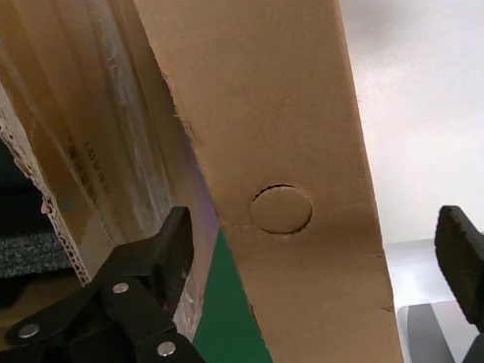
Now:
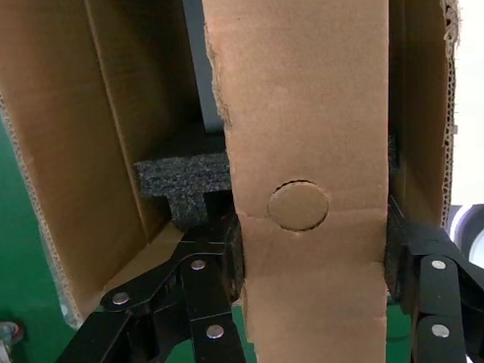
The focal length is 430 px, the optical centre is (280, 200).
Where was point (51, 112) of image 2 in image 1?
out of view
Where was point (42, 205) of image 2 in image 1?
out of view
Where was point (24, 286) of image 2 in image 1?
out of view
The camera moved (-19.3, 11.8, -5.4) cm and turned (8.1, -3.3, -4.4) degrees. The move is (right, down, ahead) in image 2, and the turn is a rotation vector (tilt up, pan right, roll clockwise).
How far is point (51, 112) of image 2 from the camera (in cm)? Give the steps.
Match in image 1: out of view, so can't triangulate
Depth: about 32.4 cm
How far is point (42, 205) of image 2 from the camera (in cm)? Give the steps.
Match in image 1: out of view, so can't triangulate
Depth: about 30.6 cm
